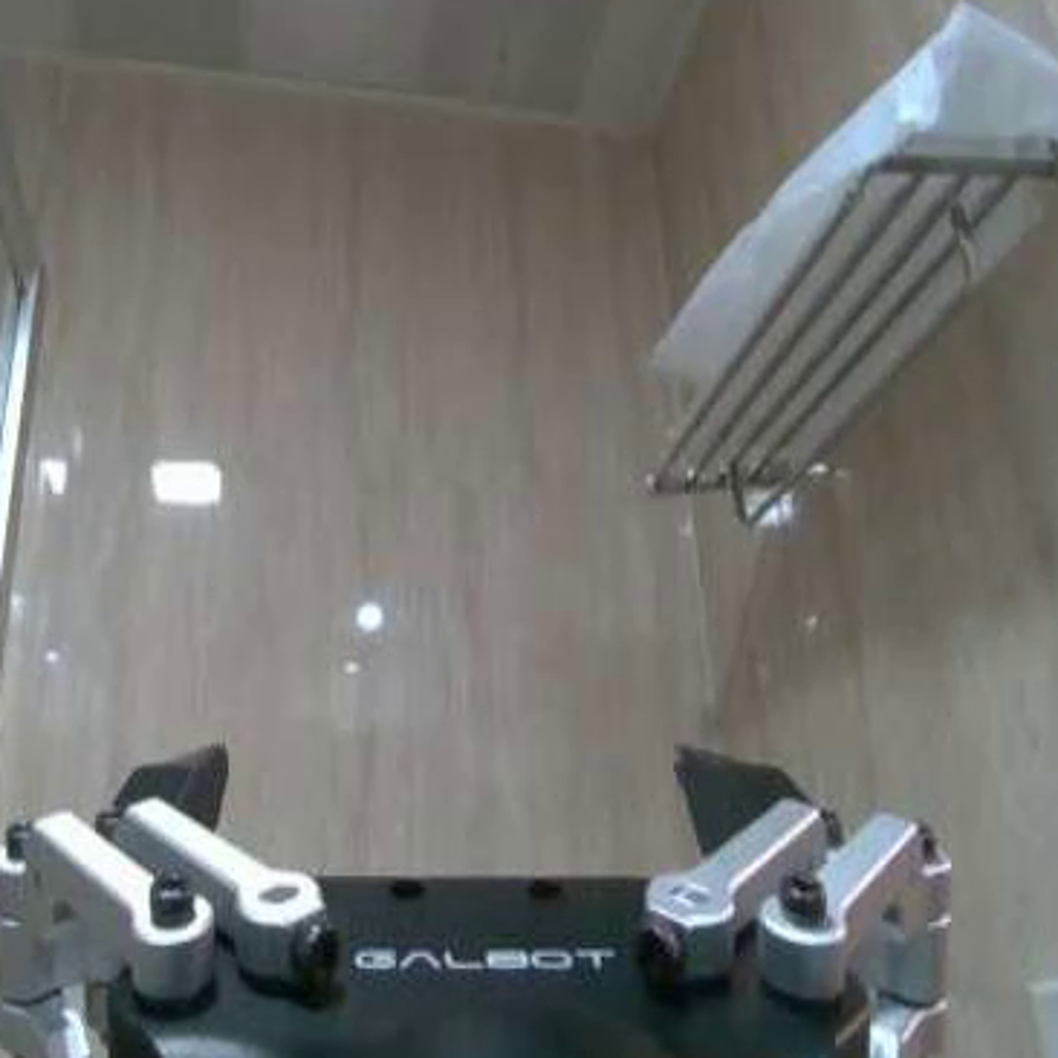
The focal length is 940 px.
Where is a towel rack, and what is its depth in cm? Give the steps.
Pixel: (848, 304)
Endpoints: (685, 493), (1004, 138)
Span in the image = sqrt((1004 - 685)**2 + (493 - 138)**2) = 477 px
Actual span ~ 54.8 cm
Depth = focal length * actual span / span in the image = 940 * 54.8 / 477 = 108.0 cm
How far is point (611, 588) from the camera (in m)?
1.502
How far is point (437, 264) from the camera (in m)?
1.624
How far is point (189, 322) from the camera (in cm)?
151.0
